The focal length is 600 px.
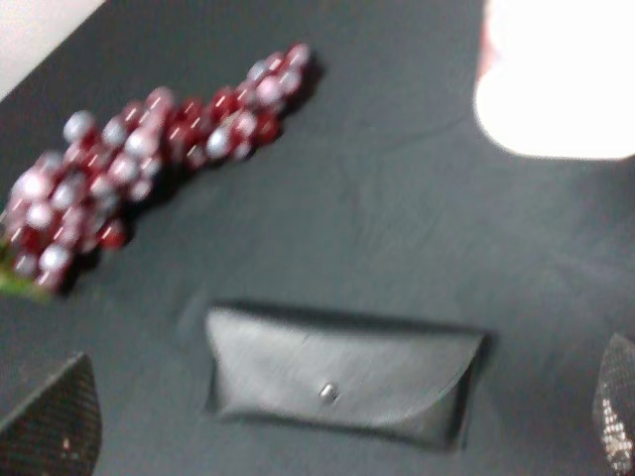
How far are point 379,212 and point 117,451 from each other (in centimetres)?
35.0

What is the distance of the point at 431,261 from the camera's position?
0.417 m

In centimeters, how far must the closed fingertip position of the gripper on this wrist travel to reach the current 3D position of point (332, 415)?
24.8

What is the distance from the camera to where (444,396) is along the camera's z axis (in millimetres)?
356

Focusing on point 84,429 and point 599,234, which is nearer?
point 84,429

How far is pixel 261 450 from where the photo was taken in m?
0.380

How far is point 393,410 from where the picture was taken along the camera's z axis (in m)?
0.356

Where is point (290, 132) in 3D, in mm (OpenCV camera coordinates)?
(-25, -85, 466)

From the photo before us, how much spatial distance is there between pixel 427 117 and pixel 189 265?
21.0 centimetres

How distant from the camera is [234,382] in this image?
372mm

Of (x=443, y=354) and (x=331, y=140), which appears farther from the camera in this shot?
(x=331, y=140)

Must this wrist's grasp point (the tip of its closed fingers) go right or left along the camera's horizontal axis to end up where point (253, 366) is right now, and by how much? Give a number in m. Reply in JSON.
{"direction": "left", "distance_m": 0.046}

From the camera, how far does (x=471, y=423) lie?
0.374m

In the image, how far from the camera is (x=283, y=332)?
1.207 ft

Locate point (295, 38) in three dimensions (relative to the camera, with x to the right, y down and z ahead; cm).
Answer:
(-2.3, -16.9, 50.2)

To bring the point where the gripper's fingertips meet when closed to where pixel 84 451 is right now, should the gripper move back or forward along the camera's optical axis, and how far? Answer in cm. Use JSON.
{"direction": "back", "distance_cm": 3.4}

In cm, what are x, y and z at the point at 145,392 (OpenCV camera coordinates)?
(-3.2, 2.7, 10.8)

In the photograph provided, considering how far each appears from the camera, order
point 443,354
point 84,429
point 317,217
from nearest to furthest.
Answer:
1. point 84,429
2. point 443,354
3. point 317,217

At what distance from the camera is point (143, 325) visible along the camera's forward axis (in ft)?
1.365

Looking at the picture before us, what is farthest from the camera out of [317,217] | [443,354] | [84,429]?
[317,217]

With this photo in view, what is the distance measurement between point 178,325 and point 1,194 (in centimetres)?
18.4

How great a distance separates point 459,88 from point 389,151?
0.253 ft

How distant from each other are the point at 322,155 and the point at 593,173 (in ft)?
0.641

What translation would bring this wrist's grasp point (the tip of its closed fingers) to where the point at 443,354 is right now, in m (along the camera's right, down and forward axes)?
(0.068, 0.037, 0.233)

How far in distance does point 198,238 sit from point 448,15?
0.895 feet

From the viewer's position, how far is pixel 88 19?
0.534 metres

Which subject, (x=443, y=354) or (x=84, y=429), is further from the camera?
(x=443, y=354)
